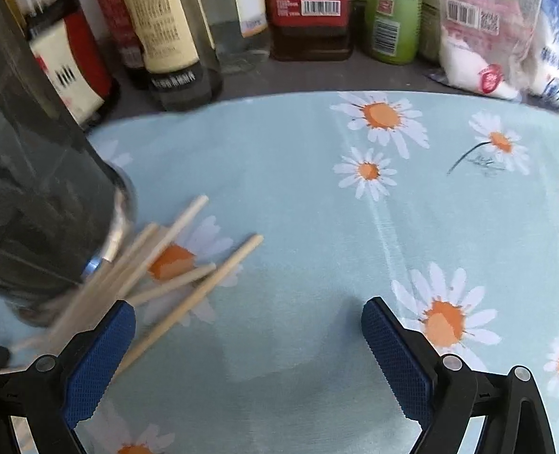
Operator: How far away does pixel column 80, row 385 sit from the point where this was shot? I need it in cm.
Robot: 6.1 cm
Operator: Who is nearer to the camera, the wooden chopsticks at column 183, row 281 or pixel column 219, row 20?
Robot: the wooden chopsticks at column 183, row 281
